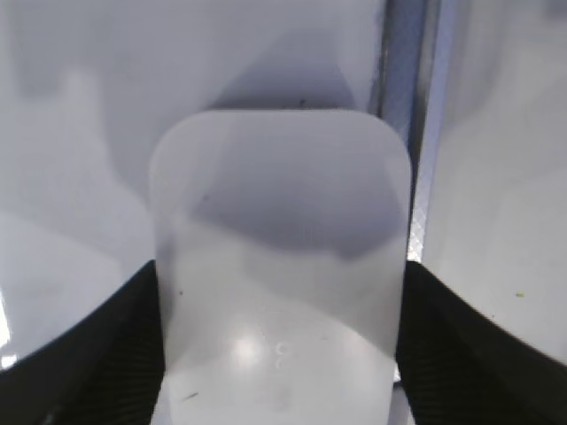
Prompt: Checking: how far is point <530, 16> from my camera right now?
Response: 127 mm

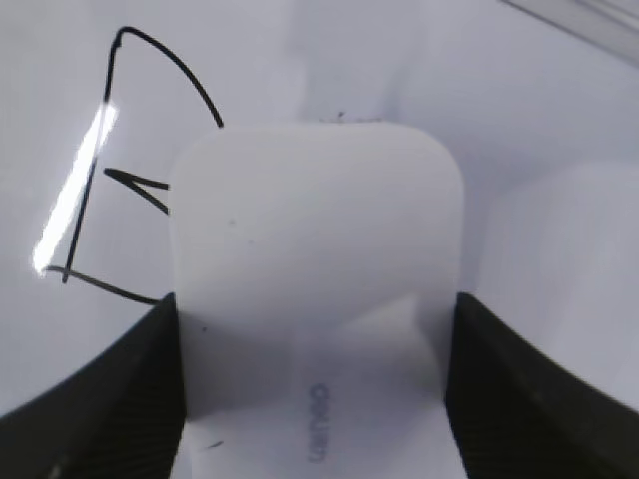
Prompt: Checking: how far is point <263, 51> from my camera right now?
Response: 177 mm

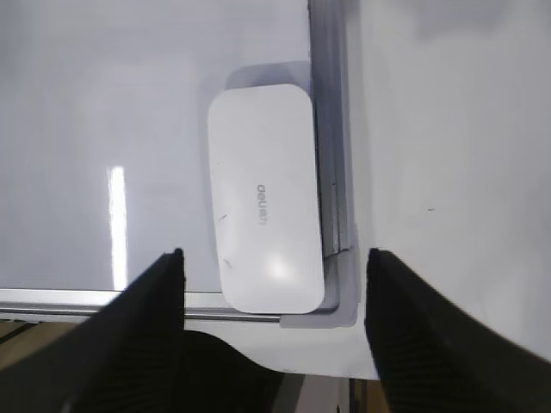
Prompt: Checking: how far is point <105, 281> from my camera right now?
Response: 297 mm

